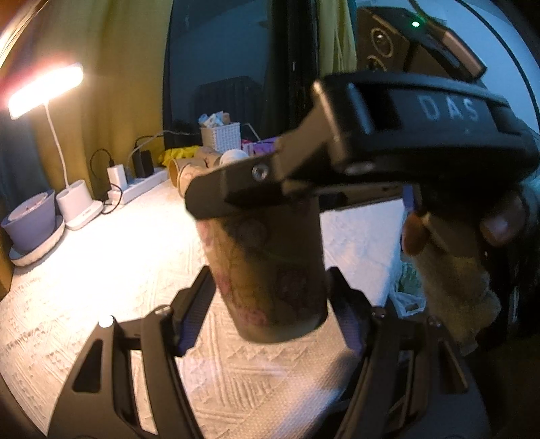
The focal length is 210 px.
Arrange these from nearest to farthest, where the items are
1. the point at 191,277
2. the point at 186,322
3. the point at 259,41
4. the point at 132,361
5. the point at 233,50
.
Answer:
1. the point at 186,322
2. the point at 132,361
3. the point at 191,277
4. the point at 233,50
5. the point at 259,41

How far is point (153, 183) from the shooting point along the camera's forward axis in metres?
0.469

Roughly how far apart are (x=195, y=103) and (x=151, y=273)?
2.154ft

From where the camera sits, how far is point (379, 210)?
0.342 metres

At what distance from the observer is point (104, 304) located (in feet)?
0.541

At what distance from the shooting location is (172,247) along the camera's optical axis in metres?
0.265

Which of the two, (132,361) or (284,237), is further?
(132,361)

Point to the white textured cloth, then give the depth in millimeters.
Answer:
[101,270], 210 millimeters

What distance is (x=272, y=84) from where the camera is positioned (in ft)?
3.553

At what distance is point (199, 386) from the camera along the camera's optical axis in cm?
11.3

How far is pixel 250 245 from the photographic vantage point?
0.263 ft

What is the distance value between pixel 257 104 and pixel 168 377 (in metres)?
1.183

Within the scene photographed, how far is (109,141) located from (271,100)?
1.000m

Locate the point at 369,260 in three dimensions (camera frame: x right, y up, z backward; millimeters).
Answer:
(127, -52, -237)

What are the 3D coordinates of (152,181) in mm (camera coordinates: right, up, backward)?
(-297, 97, -467)

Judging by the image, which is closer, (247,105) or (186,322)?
(186,322)

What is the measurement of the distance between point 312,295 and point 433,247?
2.91 inches

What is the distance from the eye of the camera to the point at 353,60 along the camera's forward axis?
0.897m
